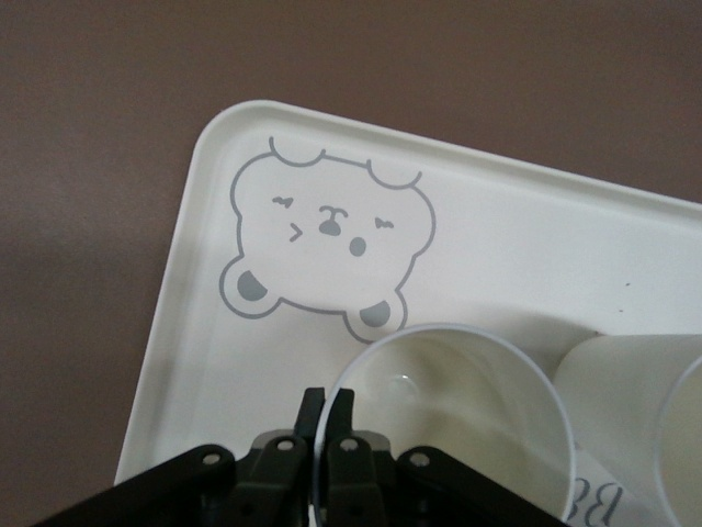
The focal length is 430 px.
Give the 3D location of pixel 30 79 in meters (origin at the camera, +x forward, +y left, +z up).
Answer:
(0.210, 0.162, 0.094)

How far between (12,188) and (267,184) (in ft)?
0.411

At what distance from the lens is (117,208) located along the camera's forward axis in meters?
0.210

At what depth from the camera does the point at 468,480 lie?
0.103 m

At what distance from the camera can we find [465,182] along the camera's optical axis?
0.216 meters

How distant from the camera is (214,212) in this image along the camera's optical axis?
0.683 feet

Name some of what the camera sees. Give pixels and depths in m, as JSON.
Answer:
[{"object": "tray", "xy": [187, 329], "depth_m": 0.205}]

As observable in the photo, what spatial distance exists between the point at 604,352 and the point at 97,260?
24.2cm

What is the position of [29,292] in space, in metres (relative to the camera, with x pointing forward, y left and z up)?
(0.206, 0.159, -0.012)

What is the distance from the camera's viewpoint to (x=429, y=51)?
0.222 meters

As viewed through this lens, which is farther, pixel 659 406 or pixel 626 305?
pixel 626 305

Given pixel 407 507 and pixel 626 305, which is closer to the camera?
pixel 407 507

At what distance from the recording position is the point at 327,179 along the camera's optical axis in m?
0.212

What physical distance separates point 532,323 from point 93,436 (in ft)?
0.733

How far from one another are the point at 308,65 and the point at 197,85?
0.057 m

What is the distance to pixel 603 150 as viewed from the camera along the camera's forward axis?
0.735 ft

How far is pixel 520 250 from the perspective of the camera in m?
0.216
